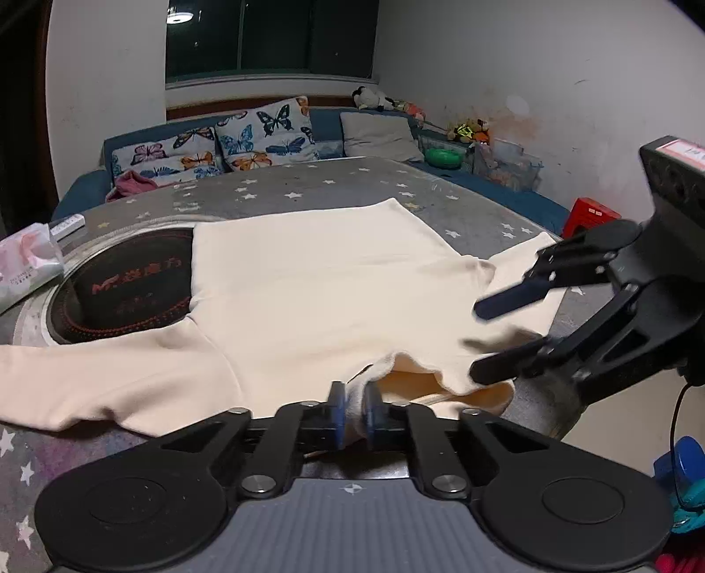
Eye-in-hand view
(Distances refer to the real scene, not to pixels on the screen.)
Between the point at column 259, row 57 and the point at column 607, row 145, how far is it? The distance is about 274.2 cm.
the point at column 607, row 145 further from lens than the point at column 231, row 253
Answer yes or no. yes
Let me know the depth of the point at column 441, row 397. I'd say 18.3 cm.
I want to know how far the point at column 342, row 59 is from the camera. Maybe 248.9 cm.
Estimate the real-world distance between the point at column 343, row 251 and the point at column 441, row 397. My estimate is 20.5 cm.
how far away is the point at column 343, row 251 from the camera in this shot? 34.2 cm, roughly.
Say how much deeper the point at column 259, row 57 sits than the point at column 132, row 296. I'd say 183.0 cm.
